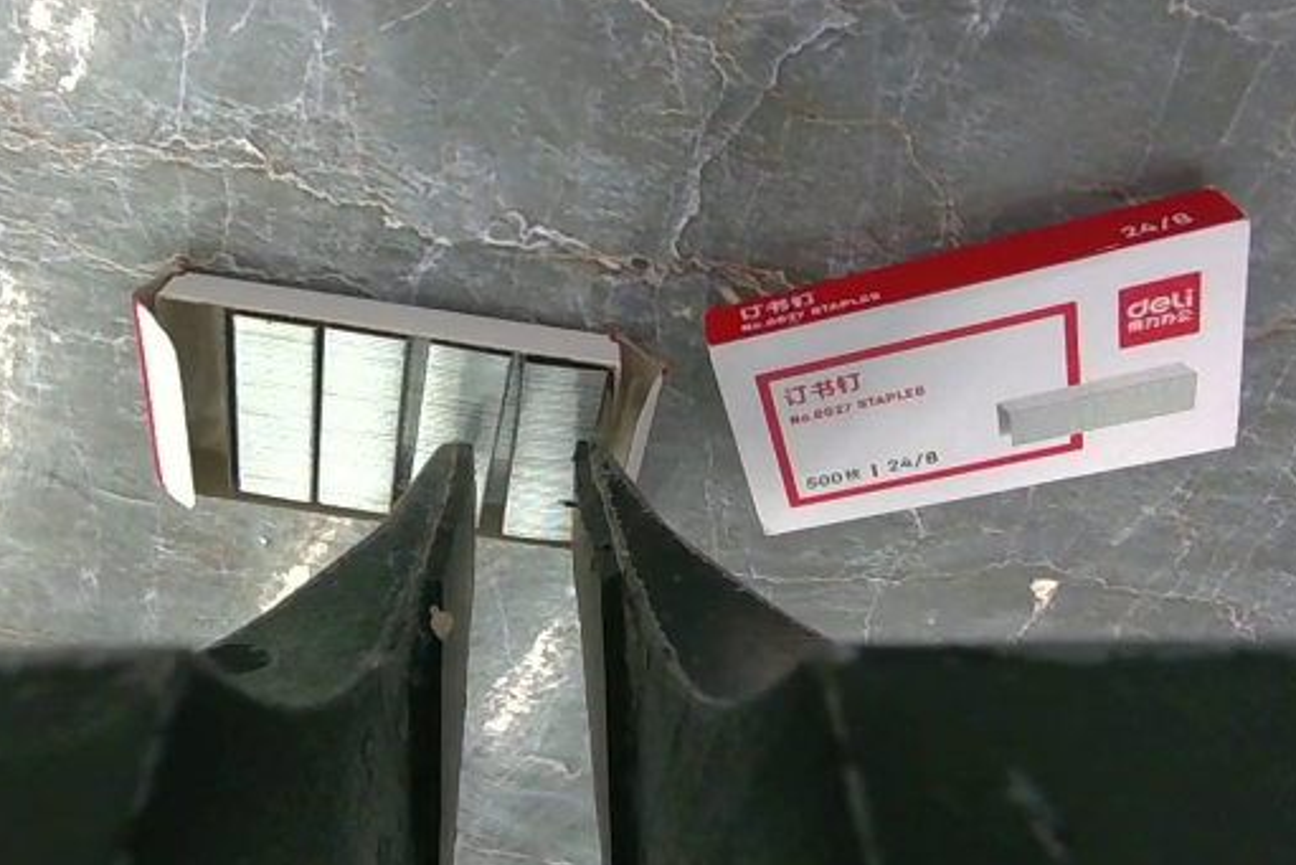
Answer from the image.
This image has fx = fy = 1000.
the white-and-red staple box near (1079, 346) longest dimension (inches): 3
